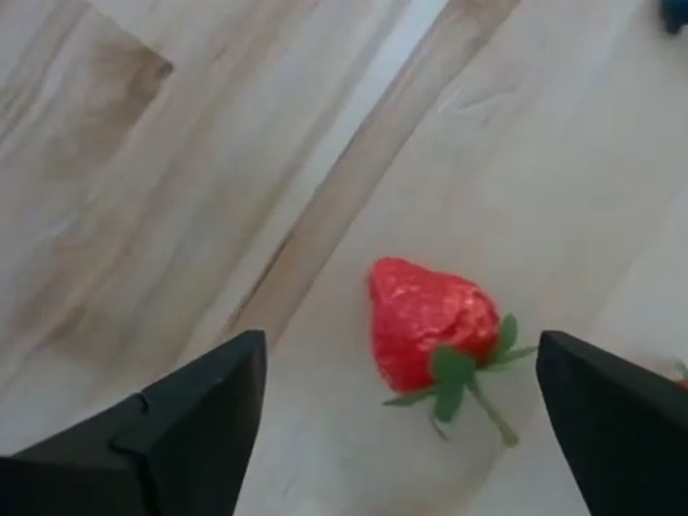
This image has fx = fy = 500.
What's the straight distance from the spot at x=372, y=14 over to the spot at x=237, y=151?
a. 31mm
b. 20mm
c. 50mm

c

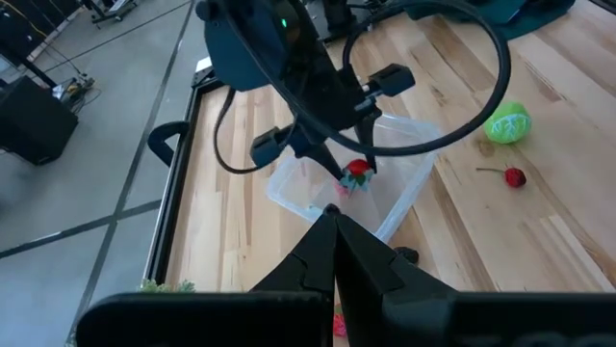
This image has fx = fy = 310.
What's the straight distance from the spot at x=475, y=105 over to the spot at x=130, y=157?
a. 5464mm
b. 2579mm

b

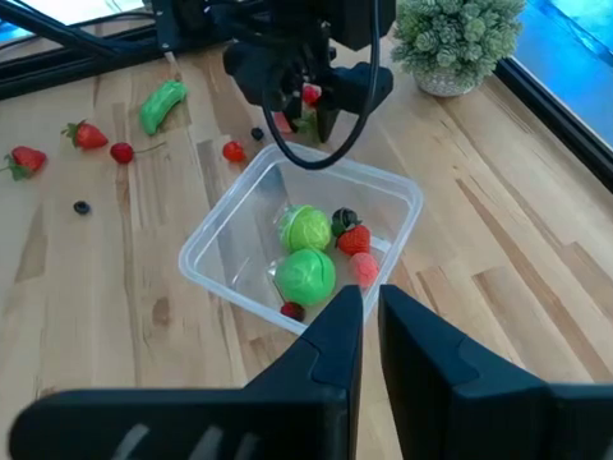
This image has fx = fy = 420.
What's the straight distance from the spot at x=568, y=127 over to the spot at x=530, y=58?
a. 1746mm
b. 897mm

a

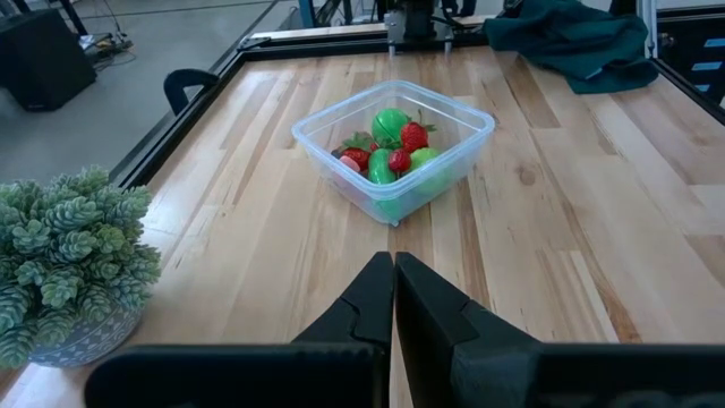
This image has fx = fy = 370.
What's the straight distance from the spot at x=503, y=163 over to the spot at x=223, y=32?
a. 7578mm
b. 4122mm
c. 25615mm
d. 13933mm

b

